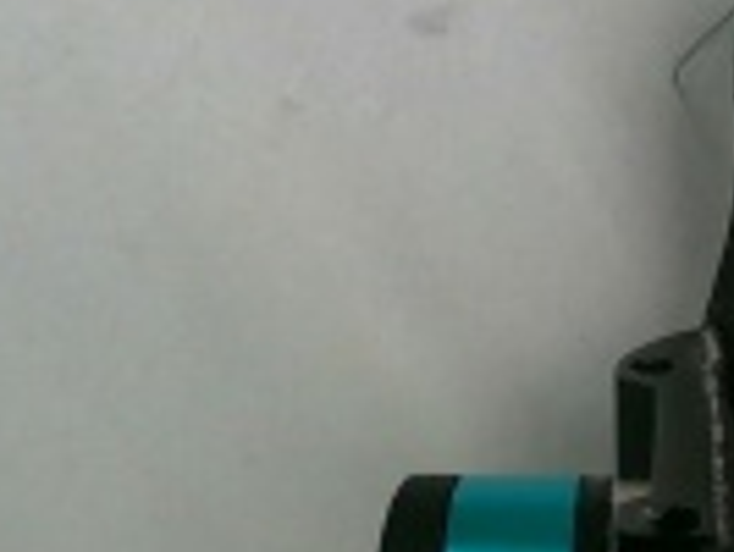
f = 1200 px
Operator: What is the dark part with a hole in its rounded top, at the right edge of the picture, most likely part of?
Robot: The robot's gripper
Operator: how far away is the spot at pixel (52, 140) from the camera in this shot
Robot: 12.1 cm
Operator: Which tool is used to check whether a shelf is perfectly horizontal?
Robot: A spirit level
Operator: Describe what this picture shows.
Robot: A blurry close view of a mostly bare, light grey surface, with dark mechanical parts and a black cylinder with a teal band at the lower right.
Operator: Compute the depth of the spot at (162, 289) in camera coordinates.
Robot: 11.6 cm
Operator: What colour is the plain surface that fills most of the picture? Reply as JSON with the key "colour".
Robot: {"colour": "light grey"}
